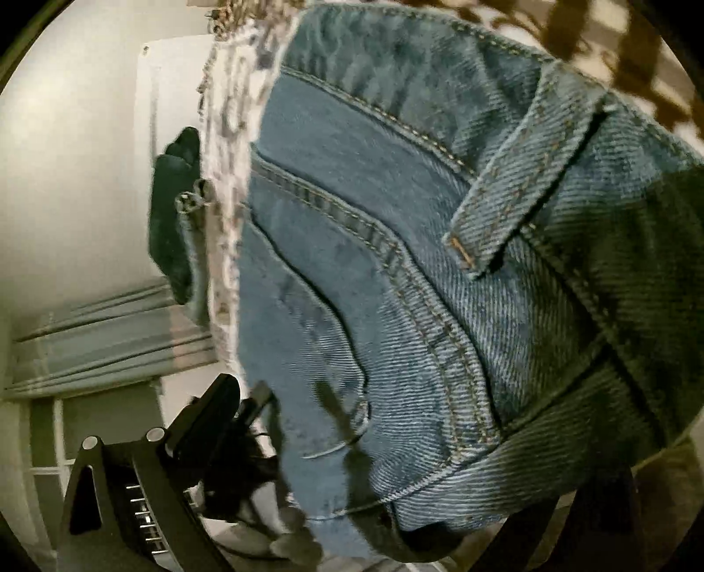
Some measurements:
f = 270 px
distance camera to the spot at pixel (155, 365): 1.8 m
